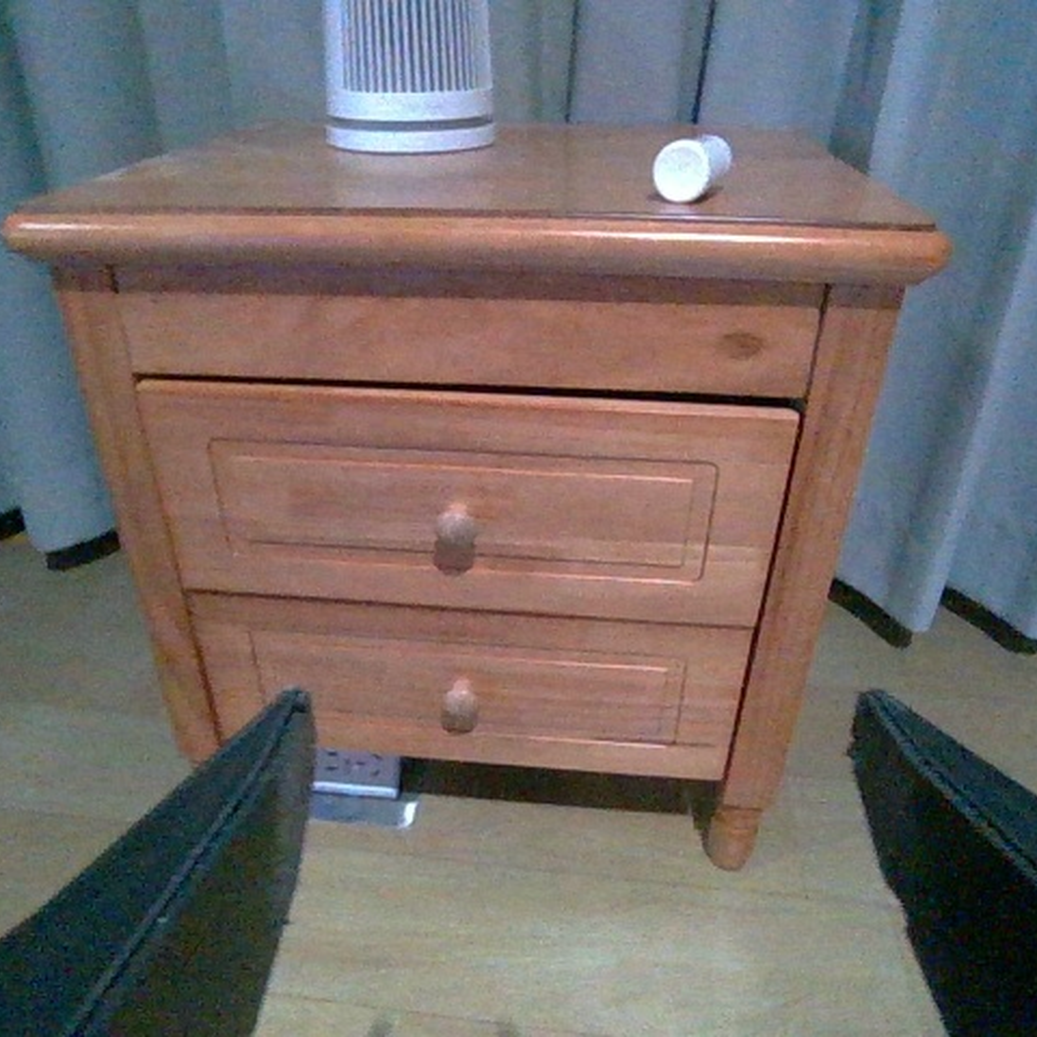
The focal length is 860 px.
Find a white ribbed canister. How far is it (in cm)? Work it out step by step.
Pixel: (409, 74)
Endpoints: (327, 77), (491, 77)
Apparent span = 491 - 327 = 164 px
Real span ~ 11.9 cm
Depth = focal length * real span / apparent span = 860 * 11.9 / 164 = 62.4 cm
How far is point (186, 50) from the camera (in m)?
0.755
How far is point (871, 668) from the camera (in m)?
0.892
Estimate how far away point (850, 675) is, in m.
0.885
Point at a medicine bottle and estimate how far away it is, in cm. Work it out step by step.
Pixel: (692, 169)
Endpoints: (692, 139), (692, 201)
Apparent span = 201 - 139 = 62 px
Real span ~ 3.0 cm
Depth = focal length * real span / apparent span = 860 * 3.0 / 62 = 41.6 cm
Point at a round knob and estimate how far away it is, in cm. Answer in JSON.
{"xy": [452, 534], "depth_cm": 52.1}
